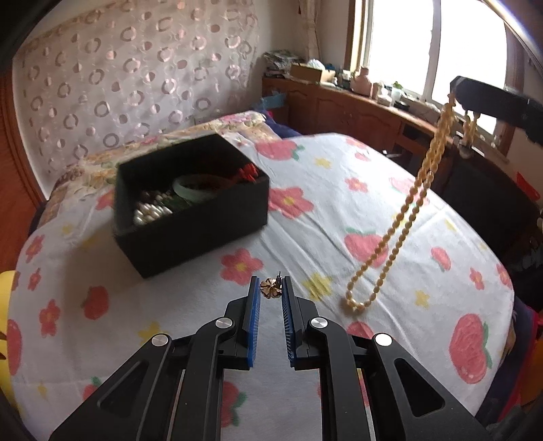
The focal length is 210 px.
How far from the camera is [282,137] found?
1030mm

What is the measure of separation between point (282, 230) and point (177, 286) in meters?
0.11

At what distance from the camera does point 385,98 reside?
1026 millimetres

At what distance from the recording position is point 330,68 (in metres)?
1.41

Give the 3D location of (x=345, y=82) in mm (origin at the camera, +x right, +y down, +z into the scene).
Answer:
(631, -1255, 1362)

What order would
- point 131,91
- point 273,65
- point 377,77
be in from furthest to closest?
1. point 273,65
2. point 377,77
3. point 131,91

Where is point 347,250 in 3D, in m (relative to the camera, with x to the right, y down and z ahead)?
(0.071, 0.018, 0.186)

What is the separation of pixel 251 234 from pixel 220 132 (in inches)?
42.15

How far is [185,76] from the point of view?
1356mm

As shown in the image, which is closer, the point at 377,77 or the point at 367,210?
the point at 367,210

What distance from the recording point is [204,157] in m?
0.24

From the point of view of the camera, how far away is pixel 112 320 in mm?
122

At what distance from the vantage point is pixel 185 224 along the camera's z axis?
0.14 m

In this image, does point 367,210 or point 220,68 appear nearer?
point 367,210

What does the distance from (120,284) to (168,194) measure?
0.11 meters

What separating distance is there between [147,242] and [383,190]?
0.29 meters

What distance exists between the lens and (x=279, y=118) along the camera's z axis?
65.55 inches

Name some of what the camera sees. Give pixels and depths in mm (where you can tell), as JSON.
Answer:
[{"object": "cream bead necklace", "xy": [400, 231]}, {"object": "small gold flower-shaped earring", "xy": [270, 288], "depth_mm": 121}, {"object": "black jewelry box", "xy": [190, 204]}, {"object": "wooden sideboard", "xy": [356, 109], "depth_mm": 1144}]
